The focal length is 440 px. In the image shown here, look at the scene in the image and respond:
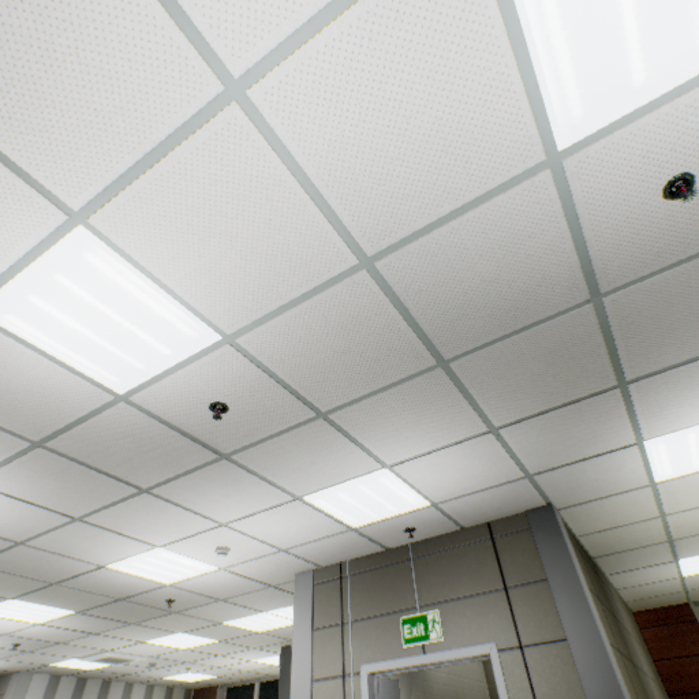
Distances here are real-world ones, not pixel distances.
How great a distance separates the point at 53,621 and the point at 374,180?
8727mm

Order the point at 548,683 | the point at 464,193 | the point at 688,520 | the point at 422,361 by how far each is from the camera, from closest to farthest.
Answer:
the point at 464,193 < the point at 422,361 < the point at 548,683 < the point at 688,520

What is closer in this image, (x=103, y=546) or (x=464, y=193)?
(x=464, y=193)

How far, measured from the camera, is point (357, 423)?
3437mm

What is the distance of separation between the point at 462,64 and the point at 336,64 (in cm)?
49

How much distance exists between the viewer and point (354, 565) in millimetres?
5577

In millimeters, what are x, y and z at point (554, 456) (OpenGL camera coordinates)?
(1863, -968, -3961)

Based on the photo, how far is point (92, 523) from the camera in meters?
4.57

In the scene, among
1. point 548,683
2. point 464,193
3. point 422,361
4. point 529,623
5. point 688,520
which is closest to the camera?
point 464,193

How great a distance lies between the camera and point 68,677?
1059cm

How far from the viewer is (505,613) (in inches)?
172

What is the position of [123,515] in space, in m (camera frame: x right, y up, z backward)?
(-2.26, -1.66, -4.43)

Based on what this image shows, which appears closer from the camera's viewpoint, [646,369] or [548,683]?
[646,369]

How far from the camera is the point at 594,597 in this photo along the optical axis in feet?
15.5

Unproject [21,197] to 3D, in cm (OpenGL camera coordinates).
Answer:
(-149, 69, -199)

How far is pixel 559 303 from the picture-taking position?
260cm

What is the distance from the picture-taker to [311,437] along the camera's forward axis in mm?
3549

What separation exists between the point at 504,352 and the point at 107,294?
96.0 inches

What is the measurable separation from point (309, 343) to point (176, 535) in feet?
11.1

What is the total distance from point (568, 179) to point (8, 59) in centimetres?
235

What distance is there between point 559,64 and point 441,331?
147 cm

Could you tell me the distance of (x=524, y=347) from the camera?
287 cm

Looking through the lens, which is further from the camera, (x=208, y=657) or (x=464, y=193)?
(x=208, y=657)
